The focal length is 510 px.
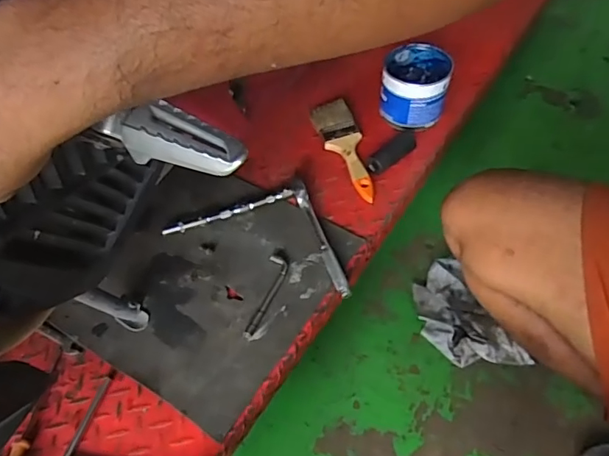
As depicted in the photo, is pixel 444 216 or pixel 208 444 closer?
pixel 208 444

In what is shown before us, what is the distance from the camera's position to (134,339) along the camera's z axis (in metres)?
0.62

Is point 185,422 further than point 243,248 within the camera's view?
No

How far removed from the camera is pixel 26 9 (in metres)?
0.18

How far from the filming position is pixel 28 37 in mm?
181

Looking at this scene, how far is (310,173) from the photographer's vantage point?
2.545ft

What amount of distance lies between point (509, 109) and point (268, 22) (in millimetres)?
916

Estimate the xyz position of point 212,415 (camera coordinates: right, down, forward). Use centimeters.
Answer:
(-10.4, 21.0, 56.7)

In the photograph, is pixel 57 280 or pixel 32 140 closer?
pixel 32 140

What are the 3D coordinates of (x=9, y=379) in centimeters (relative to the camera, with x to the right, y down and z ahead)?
(-20.5, 10.5, 34.1)

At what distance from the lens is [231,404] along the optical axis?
0.58 meters

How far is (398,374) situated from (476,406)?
110 mm

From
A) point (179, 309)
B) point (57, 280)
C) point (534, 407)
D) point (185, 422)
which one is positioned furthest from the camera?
point (534, 407)

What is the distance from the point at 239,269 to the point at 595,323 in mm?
402

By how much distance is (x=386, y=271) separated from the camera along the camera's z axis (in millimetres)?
843

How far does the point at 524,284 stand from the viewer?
522 millimetres

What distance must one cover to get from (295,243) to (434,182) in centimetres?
34.2

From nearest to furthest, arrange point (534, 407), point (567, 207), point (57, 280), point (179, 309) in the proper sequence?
point (57, 280) → point (567, 207) → point (179, 309) → point (534, 407)

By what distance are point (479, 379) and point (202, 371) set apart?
1.286 feet

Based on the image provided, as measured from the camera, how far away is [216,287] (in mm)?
660

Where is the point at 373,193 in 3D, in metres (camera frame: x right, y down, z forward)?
(0.098, -0.049, 0.737)

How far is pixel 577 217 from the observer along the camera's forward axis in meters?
0.49

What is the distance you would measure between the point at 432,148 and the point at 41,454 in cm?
67.0
